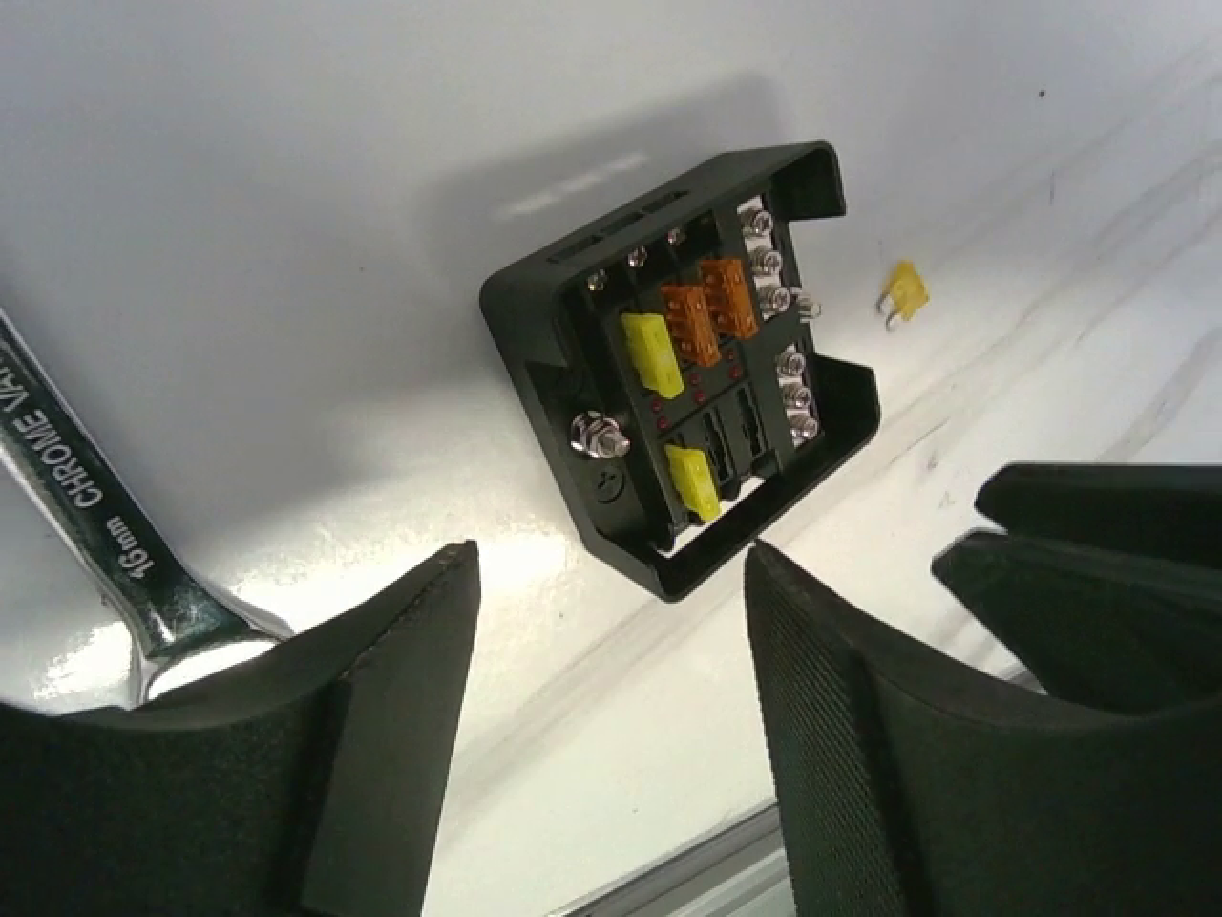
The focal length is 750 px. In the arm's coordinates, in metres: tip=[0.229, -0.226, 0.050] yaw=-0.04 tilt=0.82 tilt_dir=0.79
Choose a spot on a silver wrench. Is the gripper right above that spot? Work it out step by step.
Silver wrench: pixel (180, 621)
Going straight down, the gripper lands at: (482, 492)
Gap right in the picture ≈ -0.069 m
Gap up in the picture ≈ -0.012 m
Picture right, in the arm's axes = (cos(yaw), sin(yaw)) = (cos(-0.04), sin(-0.04)) = (0.999, -0.040)
Picture up, in the arm's axes = (-sin(yaw), cos(yaw)) = (0.040, 0.999)
Move = gap right · picture right + gap up · picture up = -0.069 · (0.999, -0.040) + (-0.012) · (0.040, 0.999) = (-0.069, -0.009) m
Target = tip + move = (0.229, -0.226) + (-0.069, -0.009) = (0.160, -0.235) m
Distance to move = √((-0.069)² + (-0.009)²) = 0.070 m
Lined up (within 0.02 m)? 0.070 ≥ 0.02, so no
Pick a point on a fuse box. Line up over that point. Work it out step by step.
Fuse box: pixel (680, 396)
Going straight down, the gripper lands at: (482, 492)
Gap right in the picture ≈ 0.039 m
Gap up in the picture ≈ 0.024 m
Picture right, in the arm's axes = (cos(yaw), sin(yaw)) = (cos(-0.04), sin(-0.04)) = (0.999, -0.040)
Picture up, in the arm's axes = (-sin(yaw), cos(yaw)) = (0.040, 0.999)
Move = gap right · picture right + gap up · picture up = 0.039 · (0.999, -0.040) + 0.024 · (0.040, 0.999) = (0.040, 0.022) m
Target = tip + move = (0.229, -0.226) + (0.040, 0.022) = (0.269, -0.204) m
Distance to move = √(0.040² + 0.022²) = 0.046 m
Lined up before the move (within 0.02 m)? 0.046 ≥ 0.02, so no
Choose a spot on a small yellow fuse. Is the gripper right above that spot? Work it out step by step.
Small yellow fuse: pixel (905, 295)
Going straight down, the gripper lands at: (482, 492)
Gap right in the picture ≈ 0.162 m
Gap up in the picture ≈ 0.039 m
Picture right, in the arm's axes = (cos(yaw), sin(yaw)) = (cos(-0.04), sin(-0.04)) = (0.999, -0.040)
Picture up, in the arm's axes = (-sin(yaw), cos(yaw)) = (0.040, 0.999)
Move = gap right · picture right + gap up · picture up = 0.162 · (0.999, -0.040) + 0.039 · (0.040, 0.999) = (0.163, 0.032) m
Target = tip + move = (0.229, -0.226) + (0.163, 0.032) = (0.392, -0.194) m
Distance to move = √(0.163² + 0.032²) = 0.166 m
Lined up (within 0.02 m)? 0.166 ≥ 0.02, so no
